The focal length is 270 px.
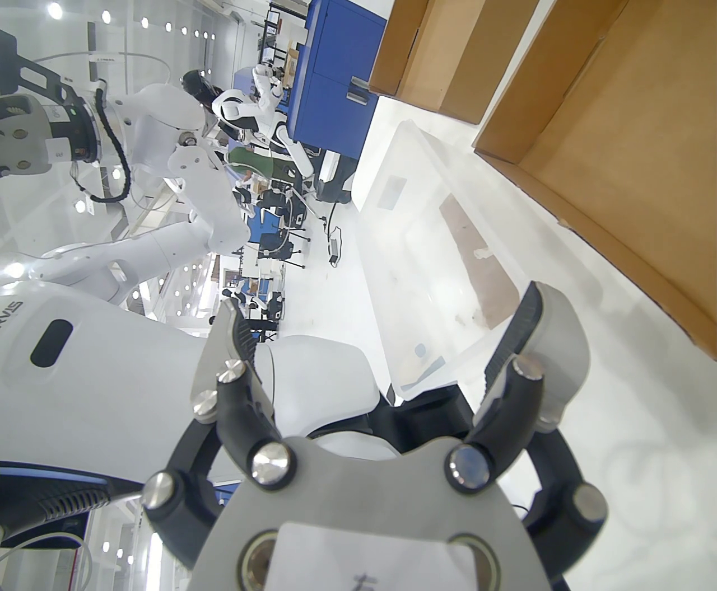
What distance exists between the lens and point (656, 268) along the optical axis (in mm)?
186

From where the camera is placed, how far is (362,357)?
21.22 inches

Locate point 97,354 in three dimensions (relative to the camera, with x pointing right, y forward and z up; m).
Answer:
(-0.336, 0.301, -0.088)

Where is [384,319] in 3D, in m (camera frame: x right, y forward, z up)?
(0.022, 0.347, -0.046)

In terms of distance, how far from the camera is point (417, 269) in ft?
1.461

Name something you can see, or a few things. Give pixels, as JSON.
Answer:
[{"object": "clear tray", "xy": [425, 235]}]

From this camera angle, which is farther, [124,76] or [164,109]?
[124,76]

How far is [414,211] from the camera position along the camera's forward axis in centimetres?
45.4

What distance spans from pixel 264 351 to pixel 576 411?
43.7 centimetres

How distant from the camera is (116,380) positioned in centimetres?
30.1

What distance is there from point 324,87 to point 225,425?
1.518 meters

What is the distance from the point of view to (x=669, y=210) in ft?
0.592

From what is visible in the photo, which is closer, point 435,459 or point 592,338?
point 435,459

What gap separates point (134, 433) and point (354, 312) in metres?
2.082

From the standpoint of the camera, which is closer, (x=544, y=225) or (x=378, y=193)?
(x=544, y=225)

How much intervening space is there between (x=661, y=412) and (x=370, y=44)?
5.217 ft

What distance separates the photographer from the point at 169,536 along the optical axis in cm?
5.1

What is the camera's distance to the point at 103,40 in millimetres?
3531
